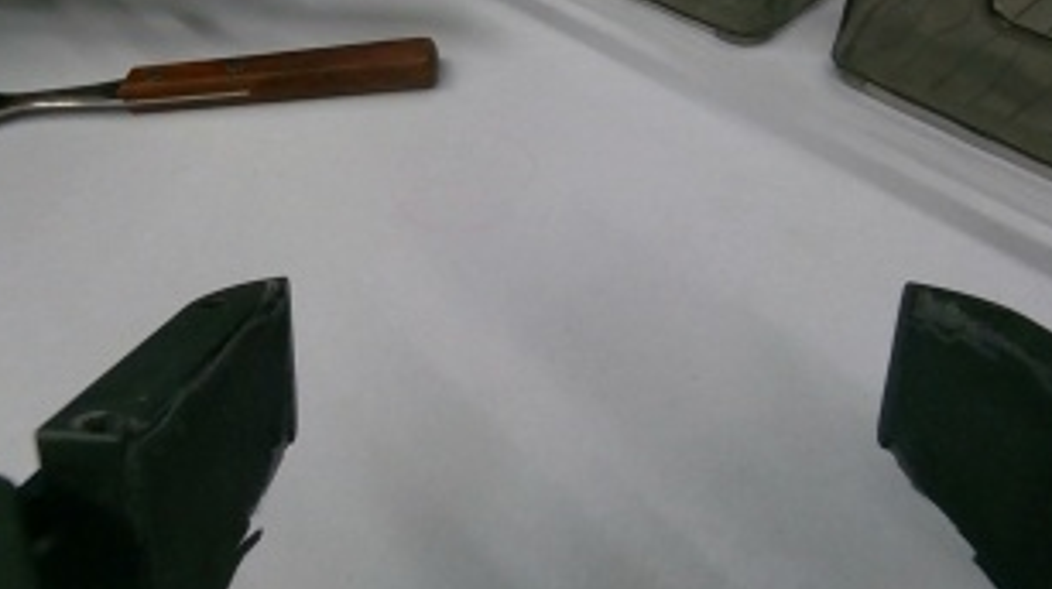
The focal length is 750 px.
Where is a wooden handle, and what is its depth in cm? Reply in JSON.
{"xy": [388, 63], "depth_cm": 22.3}
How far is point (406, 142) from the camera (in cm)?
21.1
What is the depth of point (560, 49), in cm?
23.4
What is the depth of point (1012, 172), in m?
0.184
